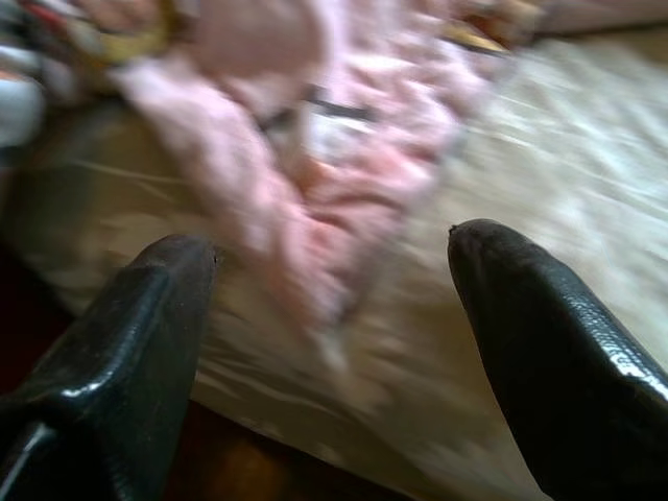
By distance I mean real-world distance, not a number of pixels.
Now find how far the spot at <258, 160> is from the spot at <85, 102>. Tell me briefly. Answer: Best guess: 12.3cm.
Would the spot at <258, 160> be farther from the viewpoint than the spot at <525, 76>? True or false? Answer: False
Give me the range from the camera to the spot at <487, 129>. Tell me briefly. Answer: Estimated at 24.1cm.
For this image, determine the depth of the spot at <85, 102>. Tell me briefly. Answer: Around 25.0cm.
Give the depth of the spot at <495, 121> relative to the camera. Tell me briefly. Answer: It's roughly 24.5cm from the lens.
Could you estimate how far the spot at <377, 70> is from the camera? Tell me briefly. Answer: Maybe 25.2cm.
